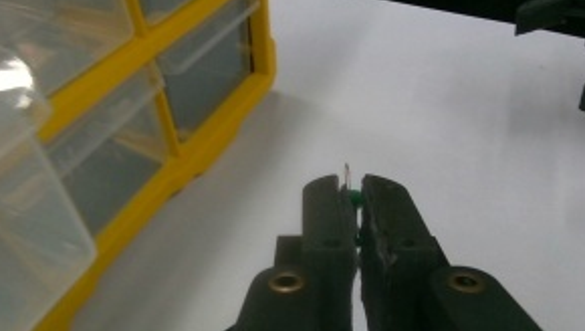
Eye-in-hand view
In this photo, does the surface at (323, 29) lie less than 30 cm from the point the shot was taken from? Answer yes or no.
no
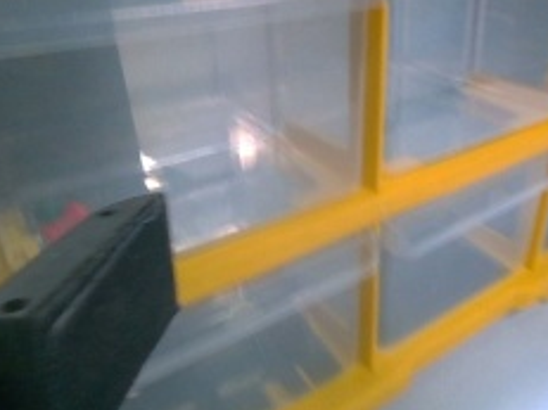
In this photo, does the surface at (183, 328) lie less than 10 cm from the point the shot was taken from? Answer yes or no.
no
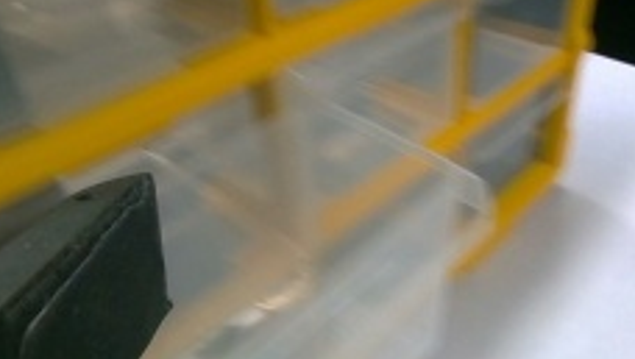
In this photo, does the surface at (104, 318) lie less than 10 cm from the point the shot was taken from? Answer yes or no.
yes
